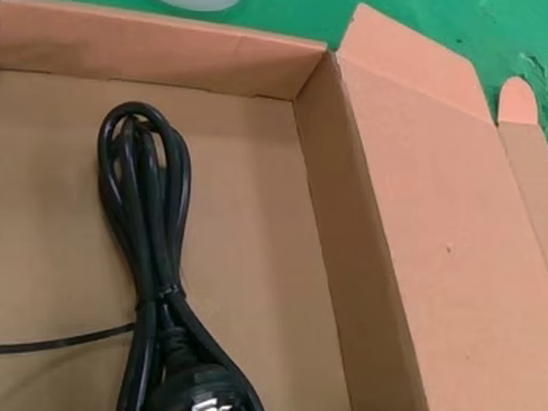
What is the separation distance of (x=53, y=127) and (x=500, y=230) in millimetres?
272

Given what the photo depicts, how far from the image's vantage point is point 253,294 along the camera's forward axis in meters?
0.321

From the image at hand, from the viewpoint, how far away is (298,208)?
14.03 inches

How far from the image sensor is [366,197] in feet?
1.051

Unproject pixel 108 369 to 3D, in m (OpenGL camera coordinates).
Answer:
(-0.072, -0.072, -0.278)

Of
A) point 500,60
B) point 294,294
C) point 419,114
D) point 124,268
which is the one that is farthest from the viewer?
point 500,60

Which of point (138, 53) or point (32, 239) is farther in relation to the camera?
point (138, 53)

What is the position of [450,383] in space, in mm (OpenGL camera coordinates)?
(84, -84, -288)

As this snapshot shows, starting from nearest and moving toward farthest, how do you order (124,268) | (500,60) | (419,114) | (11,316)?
1. (11,316)
2. (124,268)
3. (419,114)
4. (500,60)

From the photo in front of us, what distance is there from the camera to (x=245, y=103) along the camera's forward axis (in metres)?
0.376

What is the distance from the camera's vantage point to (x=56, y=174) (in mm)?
309

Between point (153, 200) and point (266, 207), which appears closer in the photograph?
point (153, 200)

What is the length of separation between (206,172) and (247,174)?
0.024 meters

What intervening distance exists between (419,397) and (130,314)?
0.138m

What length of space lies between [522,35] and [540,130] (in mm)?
112

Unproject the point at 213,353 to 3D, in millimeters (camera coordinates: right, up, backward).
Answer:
(-24, -60, -253)

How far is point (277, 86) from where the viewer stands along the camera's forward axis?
1.233 feet

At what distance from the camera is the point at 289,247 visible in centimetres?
34.2

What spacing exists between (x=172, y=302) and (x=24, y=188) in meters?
0.096

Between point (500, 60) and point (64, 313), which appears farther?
point (500, 60)

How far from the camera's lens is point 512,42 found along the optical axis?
52.7 cm

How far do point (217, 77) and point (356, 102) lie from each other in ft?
0.271

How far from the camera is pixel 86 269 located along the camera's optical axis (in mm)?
294
